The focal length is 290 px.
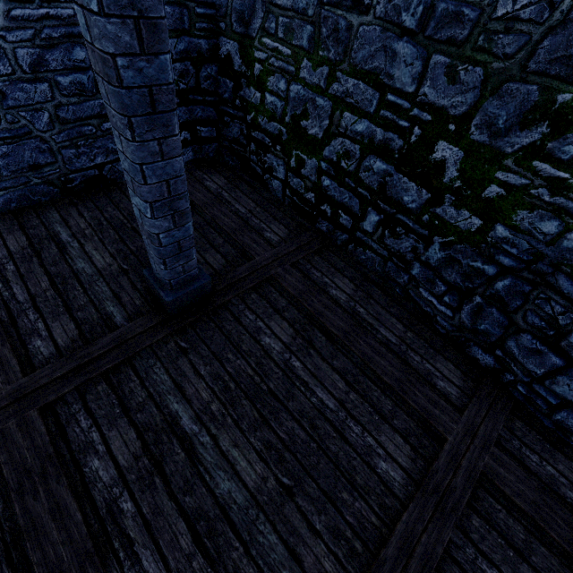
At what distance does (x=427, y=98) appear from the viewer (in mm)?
2748

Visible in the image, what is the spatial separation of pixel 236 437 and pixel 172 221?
78.3 inches

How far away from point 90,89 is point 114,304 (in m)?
2.86

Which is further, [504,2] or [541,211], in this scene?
[541,211]

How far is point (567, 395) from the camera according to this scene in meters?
2.78

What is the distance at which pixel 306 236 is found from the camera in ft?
14.6

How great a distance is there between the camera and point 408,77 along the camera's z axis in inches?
110

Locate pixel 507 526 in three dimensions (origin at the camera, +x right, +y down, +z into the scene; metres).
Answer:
(1.88, 2.05, 2.44)

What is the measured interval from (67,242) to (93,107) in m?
1.84

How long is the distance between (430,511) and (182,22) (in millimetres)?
6271

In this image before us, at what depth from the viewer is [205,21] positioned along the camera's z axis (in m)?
3.99

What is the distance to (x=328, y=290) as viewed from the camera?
3863mm

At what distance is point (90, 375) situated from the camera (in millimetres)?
2699

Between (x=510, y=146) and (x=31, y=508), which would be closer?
(x=31, y=508)

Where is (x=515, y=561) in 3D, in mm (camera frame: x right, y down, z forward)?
(1837, 2211, 2301)

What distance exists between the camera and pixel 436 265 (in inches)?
134

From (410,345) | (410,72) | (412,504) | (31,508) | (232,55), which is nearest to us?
(31,508)

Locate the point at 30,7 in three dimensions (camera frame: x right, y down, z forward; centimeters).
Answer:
(-265, -289, 296)

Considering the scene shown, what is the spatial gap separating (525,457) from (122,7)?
464 cm

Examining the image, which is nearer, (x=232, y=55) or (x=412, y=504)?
(x=412, y=504)

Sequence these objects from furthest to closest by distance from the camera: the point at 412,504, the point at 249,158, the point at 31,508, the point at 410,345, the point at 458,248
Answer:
the point at 249,158, the point at 410,345, the point at 458,248, the point at 412,504, the point at 31,508

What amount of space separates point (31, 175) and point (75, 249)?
49.7 inches

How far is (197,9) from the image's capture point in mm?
3865
